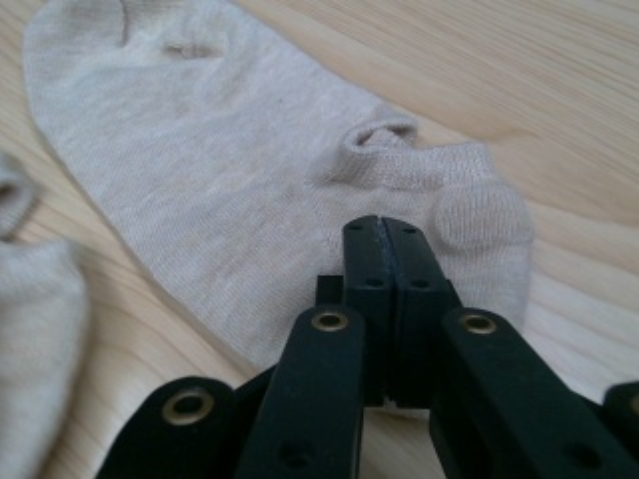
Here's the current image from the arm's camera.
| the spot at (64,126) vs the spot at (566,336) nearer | The spot at (566,336) |
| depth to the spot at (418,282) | 3.0 inches |
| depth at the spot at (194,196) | 4.1 inches |
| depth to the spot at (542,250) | 4.5 inches |
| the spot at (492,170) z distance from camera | 4.7 inches |
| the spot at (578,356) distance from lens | 4.0 inches |
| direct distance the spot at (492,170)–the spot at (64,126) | 5.0 inches |
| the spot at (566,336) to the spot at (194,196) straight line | 3.8 inches |
